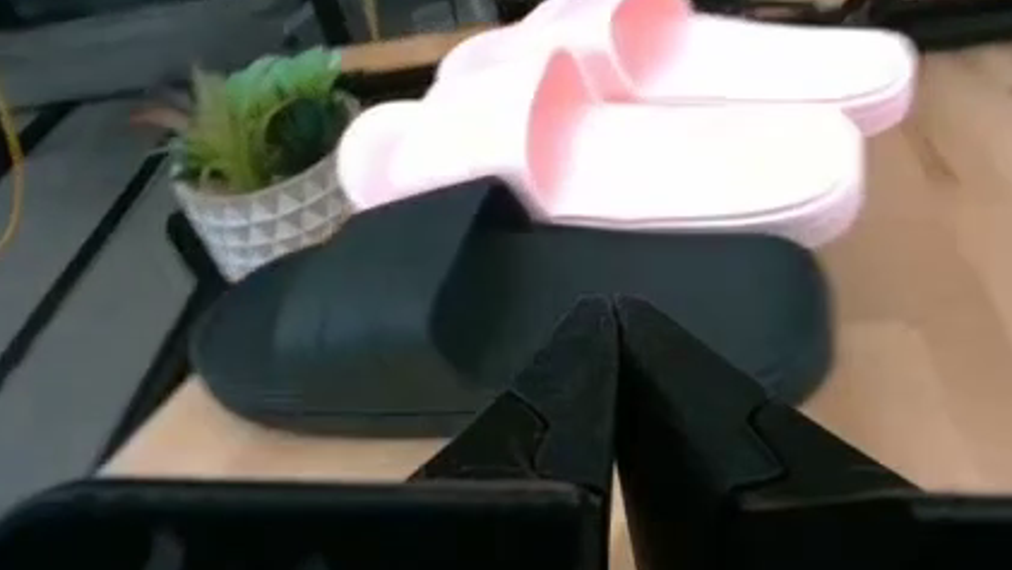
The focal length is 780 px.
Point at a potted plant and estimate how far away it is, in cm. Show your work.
Pixel: (258, 123)
Edges: (177, 192), (354, 111)
Size in pixels = √((354 − 177)² + (192 − 111)²) = 195 px
Real size ≈ 12.4 cm
Depth = focal length × real size / size in pixels = 780 × 12.4 / 195 = 49.6 cm
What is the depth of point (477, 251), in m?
0.314
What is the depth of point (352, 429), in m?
0.274
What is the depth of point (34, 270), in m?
2.301
